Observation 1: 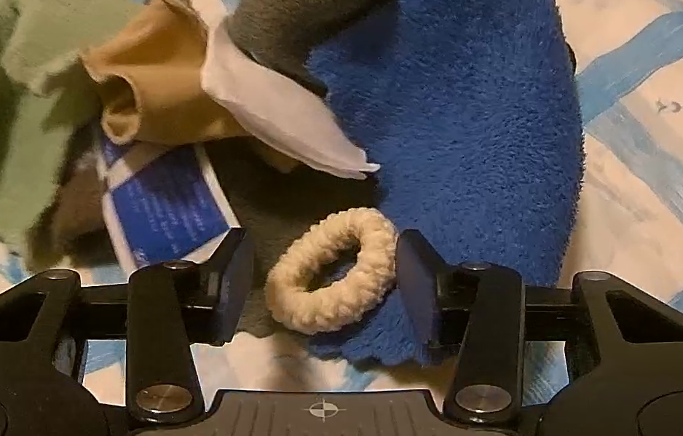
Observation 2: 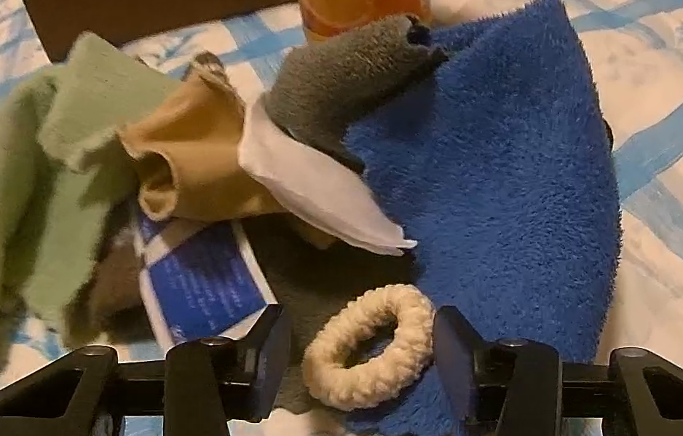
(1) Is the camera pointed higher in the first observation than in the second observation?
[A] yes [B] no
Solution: [B] no
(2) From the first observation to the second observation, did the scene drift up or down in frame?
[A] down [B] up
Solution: [A] down
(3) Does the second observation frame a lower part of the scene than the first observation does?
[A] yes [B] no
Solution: [B] no
